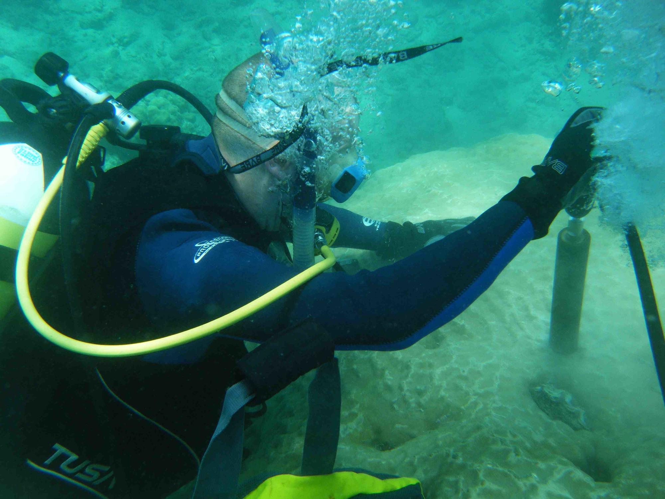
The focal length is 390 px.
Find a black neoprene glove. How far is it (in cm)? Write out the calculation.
Position in the image: (559, 172)
Edge pixels: (534, 237), (599, 107)
Size in pixels = √((599 − 534)² + (237 − 107)²) = 145 px
Actual size ≈ 21.0 cm
Distance = focal length × actual size ÷ size in pixels = 390 × 21.0 ÷ 145 = 56.5 cm
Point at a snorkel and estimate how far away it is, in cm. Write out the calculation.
Position in the image: (304, 205)
Edge pixels: (302, 268), (308, 129)
Size in pixels = √((308 − 302)² + (268 − 129)²) = 139 px
Actual size ≈ 20.8 cm
Distance = focal length × actual size ÷ size in pixels = 390 × 20.8 ÷ 139 = 58.4 cm
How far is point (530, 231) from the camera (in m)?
0.536
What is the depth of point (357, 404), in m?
0.723
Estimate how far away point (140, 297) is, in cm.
46.6
